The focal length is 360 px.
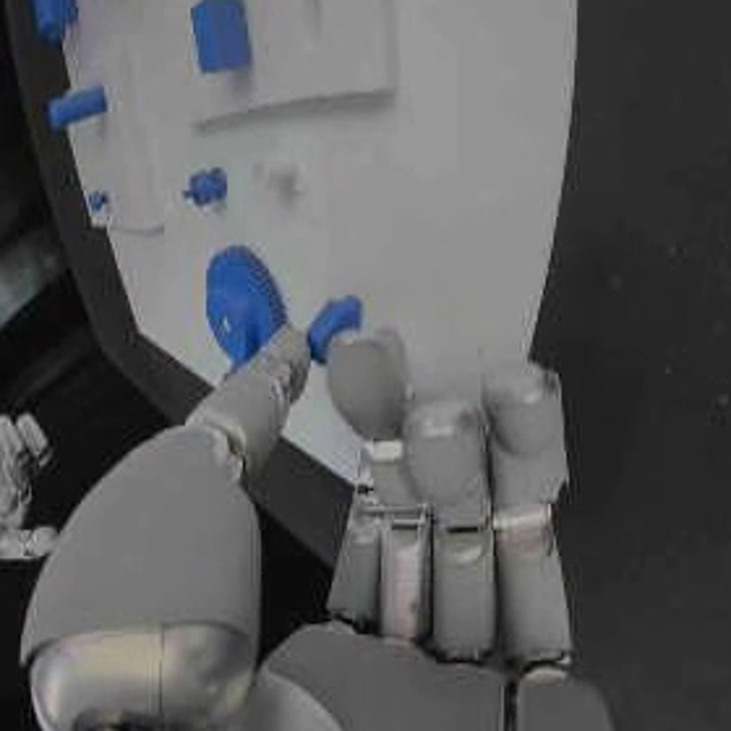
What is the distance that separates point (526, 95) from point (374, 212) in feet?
0.206

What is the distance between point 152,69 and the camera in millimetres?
157

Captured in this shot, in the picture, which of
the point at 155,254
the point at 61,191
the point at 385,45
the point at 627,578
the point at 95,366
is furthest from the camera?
the point at 95,366

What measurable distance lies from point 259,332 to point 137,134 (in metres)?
0.139

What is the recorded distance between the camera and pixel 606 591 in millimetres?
137

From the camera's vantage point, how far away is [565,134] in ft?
0.282

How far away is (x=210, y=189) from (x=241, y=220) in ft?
0.069

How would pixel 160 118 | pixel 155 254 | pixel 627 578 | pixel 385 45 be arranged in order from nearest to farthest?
pixel 385 45, pixel 627 578, pixel 160 118, pixel 155 254

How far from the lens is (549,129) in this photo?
87 mm

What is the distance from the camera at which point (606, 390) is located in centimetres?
10.9

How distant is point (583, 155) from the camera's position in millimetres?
87

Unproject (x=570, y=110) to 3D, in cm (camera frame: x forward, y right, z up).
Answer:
(8.3, 5.7, 5.7)

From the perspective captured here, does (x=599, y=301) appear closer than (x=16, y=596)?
Yes

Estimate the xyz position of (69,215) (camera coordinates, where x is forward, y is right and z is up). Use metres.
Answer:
(0.383, -0.410, 0.190)

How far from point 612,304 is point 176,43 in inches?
8.08

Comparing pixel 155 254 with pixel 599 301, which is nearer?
pixel 599 301

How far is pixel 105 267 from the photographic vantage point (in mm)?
360

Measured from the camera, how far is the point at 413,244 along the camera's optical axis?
0.418 feet

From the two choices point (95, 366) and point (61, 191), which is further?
point (95, 366)

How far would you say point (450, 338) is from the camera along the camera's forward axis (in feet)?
0.444

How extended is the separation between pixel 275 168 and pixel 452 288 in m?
0.079

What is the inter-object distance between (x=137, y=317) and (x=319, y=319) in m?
0.298

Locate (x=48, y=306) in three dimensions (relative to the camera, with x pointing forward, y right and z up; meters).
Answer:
(0.856, -1.006, 0.193)
